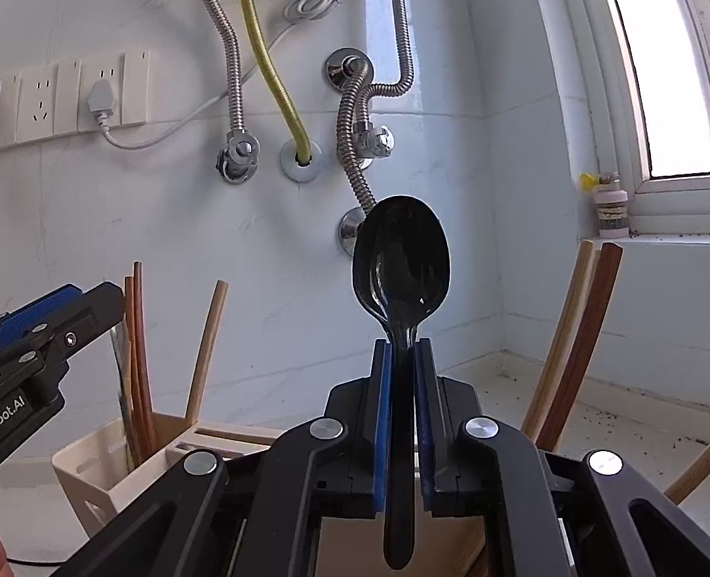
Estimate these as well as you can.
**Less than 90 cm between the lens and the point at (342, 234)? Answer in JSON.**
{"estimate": true}

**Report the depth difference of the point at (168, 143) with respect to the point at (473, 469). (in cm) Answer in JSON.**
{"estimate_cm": 31.6}

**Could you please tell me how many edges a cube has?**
A cube has 12 edges.

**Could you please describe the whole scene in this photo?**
A black gripper holds a shiny black spoon upright in front of a pale tiled wall. Behind it are a beige holder with wooden sticks, some metal hoses and a yellow hose on the wall, and a row of white sockets at the upper left. A bright window is at the upper right, and part of another black and blue device shows at the left edge.

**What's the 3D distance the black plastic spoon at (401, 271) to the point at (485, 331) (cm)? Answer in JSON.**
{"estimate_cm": 49.8}

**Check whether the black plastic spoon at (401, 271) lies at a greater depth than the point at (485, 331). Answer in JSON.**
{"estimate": false}

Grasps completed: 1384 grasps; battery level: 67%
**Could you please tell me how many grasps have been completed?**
1384 grasps

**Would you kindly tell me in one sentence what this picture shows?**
A black robotic gripper is holding a black spoon upright in a tiled room with hoses and sockets on the wall.

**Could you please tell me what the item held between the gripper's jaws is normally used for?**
Eating, stirring or serving food

